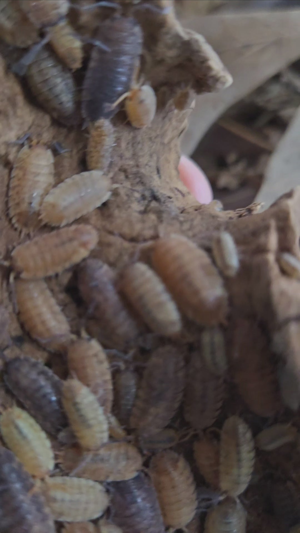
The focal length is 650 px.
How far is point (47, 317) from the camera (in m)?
0.084
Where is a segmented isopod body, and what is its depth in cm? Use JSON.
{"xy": [112, 66], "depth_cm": 8.4}
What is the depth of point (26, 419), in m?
0.083
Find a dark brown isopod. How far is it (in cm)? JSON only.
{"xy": [37, 392], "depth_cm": 8.4}
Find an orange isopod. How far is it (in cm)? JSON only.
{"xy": [191, 279], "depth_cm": 8.0}
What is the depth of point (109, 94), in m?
0.086
